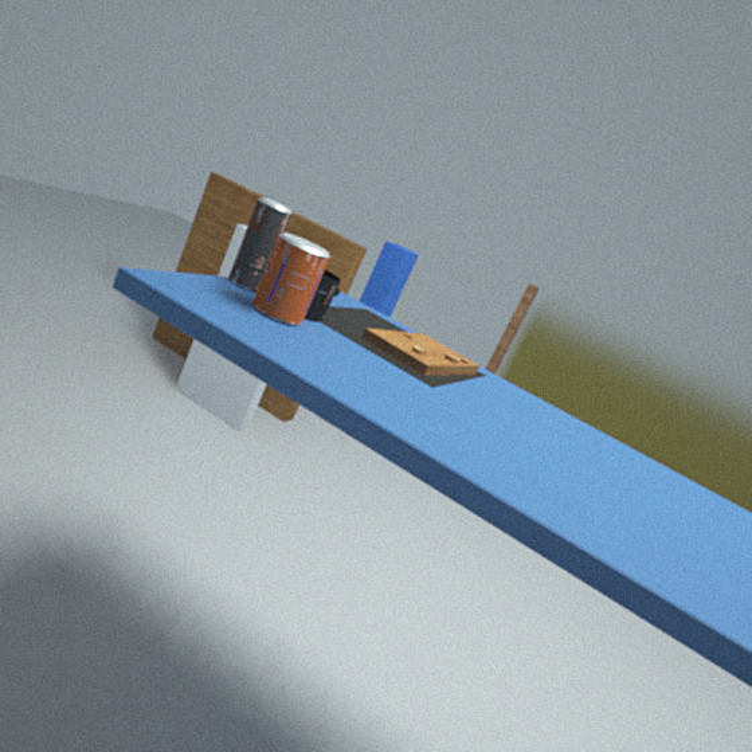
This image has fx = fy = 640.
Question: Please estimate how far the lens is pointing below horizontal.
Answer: 15°.

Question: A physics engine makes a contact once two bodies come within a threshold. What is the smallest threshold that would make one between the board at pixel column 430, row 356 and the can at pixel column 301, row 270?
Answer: 0.122m.

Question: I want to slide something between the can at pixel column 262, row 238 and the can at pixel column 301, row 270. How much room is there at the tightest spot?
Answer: 0.053m.

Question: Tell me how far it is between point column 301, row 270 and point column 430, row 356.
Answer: 0.268m.

